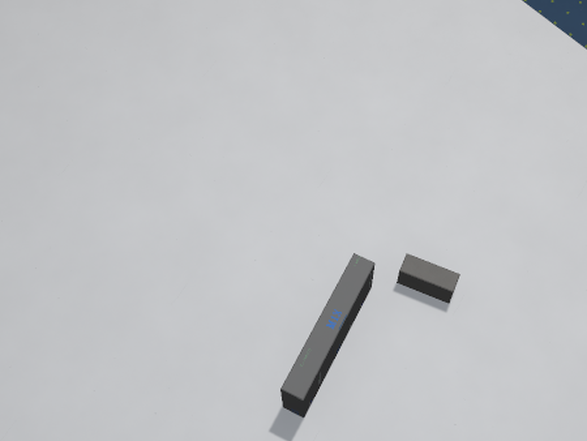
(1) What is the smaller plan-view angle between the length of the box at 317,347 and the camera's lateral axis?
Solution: 62 degrees
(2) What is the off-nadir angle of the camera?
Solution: 27 degrees
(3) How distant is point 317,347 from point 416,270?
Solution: 120 mm
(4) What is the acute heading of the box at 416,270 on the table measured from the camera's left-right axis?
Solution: 24 degrees
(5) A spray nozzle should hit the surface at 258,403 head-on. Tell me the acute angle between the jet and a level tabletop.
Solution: 90 degrees
